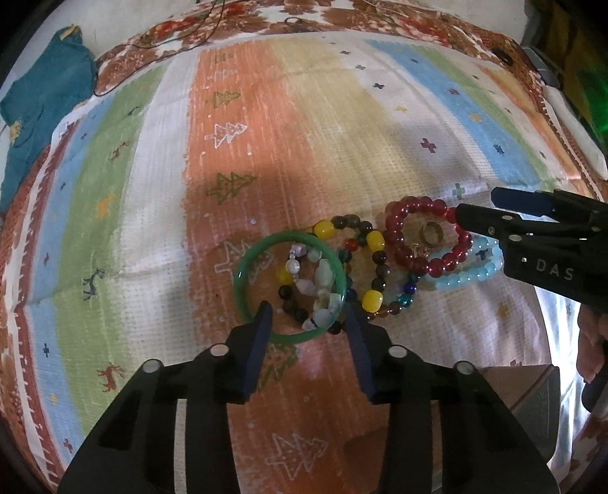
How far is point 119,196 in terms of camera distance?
6.66 inches

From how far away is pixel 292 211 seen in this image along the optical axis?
0.169 metres

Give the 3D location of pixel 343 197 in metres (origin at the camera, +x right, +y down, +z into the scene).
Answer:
(0.027, -0.041, 0.173)

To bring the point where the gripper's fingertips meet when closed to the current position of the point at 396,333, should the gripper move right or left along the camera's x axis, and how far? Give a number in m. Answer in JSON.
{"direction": "right", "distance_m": 0.059}

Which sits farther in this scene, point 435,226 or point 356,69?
point 356,69

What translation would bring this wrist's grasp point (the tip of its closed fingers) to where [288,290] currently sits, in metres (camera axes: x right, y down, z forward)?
(-0.013, -0.009, 0.020)

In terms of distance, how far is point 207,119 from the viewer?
203 millimetres

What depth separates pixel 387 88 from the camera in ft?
0.762

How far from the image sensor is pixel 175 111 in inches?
8.23

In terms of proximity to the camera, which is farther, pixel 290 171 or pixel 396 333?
pixel 290 171

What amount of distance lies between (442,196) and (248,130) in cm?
18.8

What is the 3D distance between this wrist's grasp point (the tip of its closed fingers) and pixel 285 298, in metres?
0.024

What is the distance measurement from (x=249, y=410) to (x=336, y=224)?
0.140 meters

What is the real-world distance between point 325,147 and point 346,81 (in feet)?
0.432

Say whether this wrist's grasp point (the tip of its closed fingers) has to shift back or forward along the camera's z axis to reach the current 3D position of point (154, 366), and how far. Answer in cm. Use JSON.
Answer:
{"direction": "back", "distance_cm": 6.6}

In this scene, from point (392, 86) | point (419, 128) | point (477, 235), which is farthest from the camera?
point (392, 86)

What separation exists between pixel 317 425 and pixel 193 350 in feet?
0.309

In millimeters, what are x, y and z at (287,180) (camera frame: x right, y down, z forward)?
(-16, -56, 178)

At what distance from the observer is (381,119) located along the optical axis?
0.206 metres

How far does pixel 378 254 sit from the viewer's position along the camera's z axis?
5.85 inches

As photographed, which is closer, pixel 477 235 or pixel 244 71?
pixel 477 235

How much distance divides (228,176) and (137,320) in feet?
0.444

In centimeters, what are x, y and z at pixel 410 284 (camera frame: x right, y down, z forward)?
(7.0, 2.3, 15.0)

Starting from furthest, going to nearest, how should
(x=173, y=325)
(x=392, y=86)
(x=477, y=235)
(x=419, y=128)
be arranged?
1. (x=392, y=86)
2. (x=419, y=128)
3. (x=477, y=235)
4. (x=173, y=325)

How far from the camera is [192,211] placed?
16.7 cm

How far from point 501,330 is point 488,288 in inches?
1.56

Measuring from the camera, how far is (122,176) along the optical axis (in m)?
0.177
